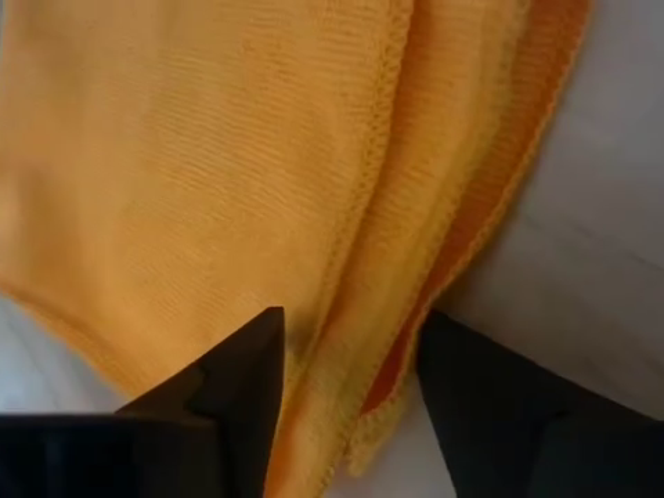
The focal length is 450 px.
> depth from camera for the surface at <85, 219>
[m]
The depth is 0.183m.
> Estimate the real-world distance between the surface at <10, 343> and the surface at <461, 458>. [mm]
Around 238mm.
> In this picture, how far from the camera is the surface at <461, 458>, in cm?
It's 8.4cm away.
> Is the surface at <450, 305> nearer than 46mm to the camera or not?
no
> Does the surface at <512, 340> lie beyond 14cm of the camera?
no
